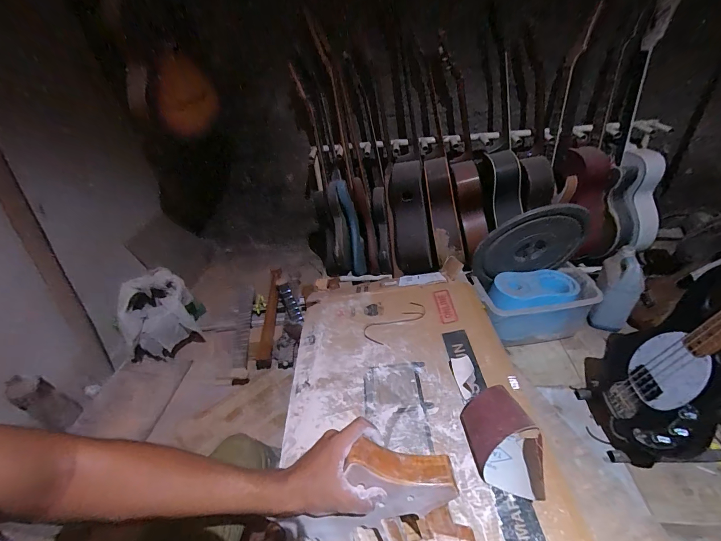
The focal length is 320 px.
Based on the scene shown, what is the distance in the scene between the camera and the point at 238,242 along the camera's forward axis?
188.5cm

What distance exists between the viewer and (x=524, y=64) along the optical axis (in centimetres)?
123.7

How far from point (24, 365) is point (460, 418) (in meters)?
1.490

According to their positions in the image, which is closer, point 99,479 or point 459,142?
point 99,479

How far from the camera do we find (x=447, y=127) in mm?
1477

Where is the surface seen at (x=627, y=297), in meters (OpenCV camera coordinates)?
(0.984, 0.100, 1.189)

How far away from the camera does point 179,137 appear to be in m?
1.493

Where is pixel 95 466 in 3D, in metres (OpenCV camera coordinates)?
(-0.259, 0.192, 0.316)

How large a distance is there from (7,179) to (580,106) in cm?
215.9

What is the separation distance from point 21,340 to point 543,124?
2164 mm

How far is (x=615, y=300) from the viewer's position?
3.919ft

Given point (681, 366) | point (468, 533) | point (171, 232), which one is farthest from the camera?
point (171, 232)

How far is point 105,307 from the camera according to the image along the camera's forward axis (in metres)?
1.316

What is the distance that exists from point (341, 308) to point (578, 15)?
50.00 inches

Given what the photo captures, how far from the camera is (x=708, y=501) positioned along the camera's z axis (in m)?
0.854

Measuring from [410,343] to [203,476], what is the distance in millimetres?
583

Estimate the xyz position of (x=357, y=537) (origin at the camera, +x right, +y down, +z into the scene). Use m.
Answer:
(-0.004, 0.375, 0.454)

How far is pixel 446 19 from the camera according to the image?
1.075 m

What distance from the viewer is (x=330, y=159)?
4.896ft

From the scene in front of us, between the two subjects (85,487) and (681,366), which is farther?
(681,366)

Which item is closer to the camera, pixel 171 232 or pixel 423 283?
pixel 423 283

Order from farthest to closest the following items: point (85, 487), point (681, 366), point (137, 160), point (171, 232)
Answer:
1. point (171, 232)
2. point (137, 160)
3. point (681, 366)
4. point (85, 487)

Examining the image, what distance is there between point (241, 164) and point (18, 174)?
31.93 inches
